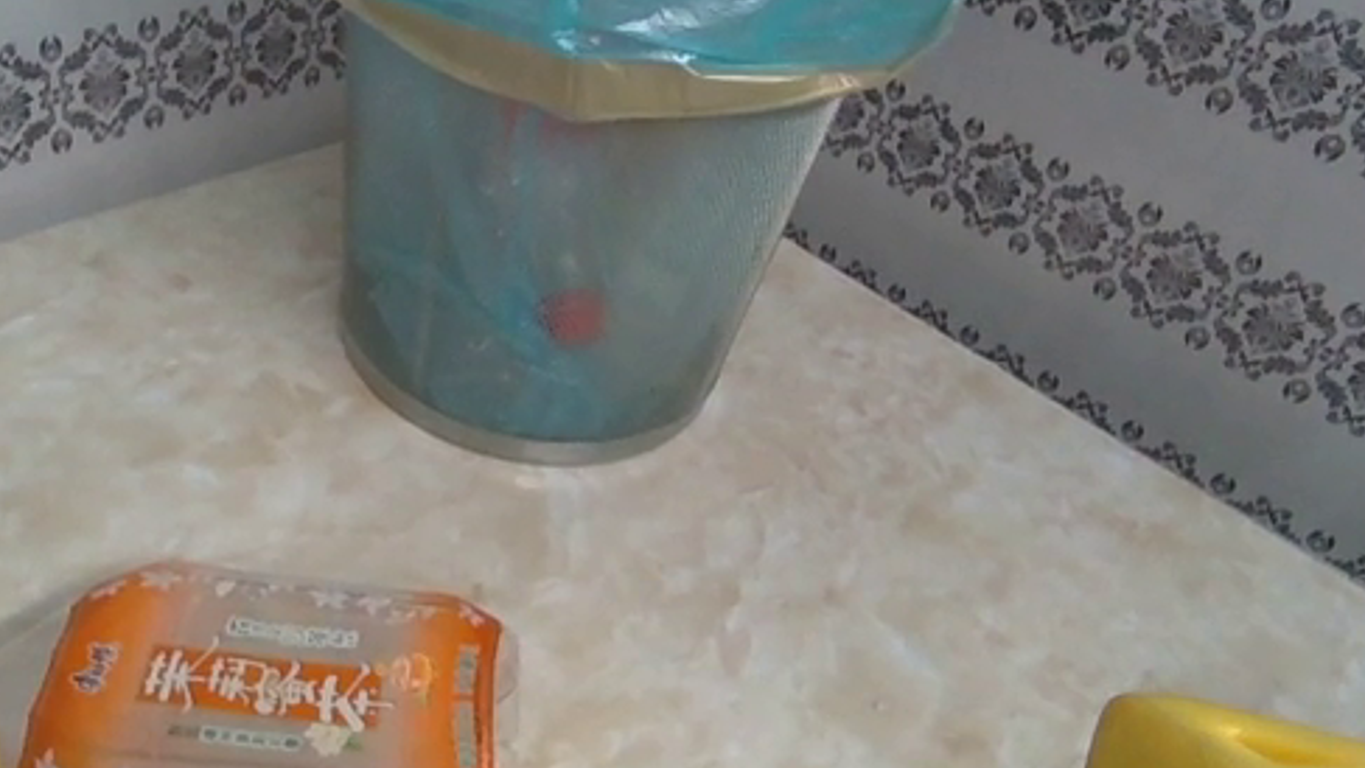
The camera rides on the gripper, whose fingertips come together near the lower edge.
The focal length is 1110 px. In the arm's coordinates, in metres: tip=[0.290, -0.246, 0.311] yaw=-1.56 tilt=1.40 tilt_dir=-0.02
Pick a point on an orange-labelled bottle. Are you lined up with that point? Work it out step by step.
Orange-labelled bottle: at (256, 741)
Going straight down, the gripper lands: below the image
Gap right in the image ≈ -0.046 m
Gap up in the image ≈ 0.138 m
Image right, in the arm's axes = (cos(yaw), sin(yaw)) = (cos(-1.56), sin(-1.56)) = (0.011, -1.000)
Image up, in the arm's axes = (-sin(yaw), cos(yaw)) = (1.000, 0.011)
Move = gap right * image right + gap up * image up = -0.046 * (0.011, -1.000) + 0.138 * (1.000, 0.011) = (0.137, 0.048) m
Goal = tip + move = (0.290, -0.246) + (0.137, 0.048) = (0.427, -0.198) m
Distance to move = sqrt(0.137^2 + 0.048^2) = 0.145 m
Lined up (within 0.02 m)? 0.145 >= 0.02, so no
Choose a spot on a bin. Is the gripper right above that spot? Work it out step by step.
Bin: at (578, 222)
Going straight down, the gripper lands: below the image
Gap right in the image ≈ 0.043 m
Gap up in the image ≈ 0.342 m
Image right, in the arm's axes = (cos(yaw), sin(yaw)) = (cos(-1.56), sin(-1.56)) = (0.011, -1.000)
Image up, in the arm's axes = (-sin(yaw), cos(yaw)) = (1.000, 0.011)
Move = gap right * image right + gap up * image up = 0.043 * (0.011, -1.000) + 0.342 * (1.000, 0.011) = (0.342, -0.039) m
Goal = tip + move = (0.290, -0.246) + (0.342, -0.039) = (0.632, -0.285) m
Distance to move = sqrt(0.342^2 + (-0.039)^2) = 0.344 m
Lined up (within 0.02 m)? 0.344 >= 0.02, so no
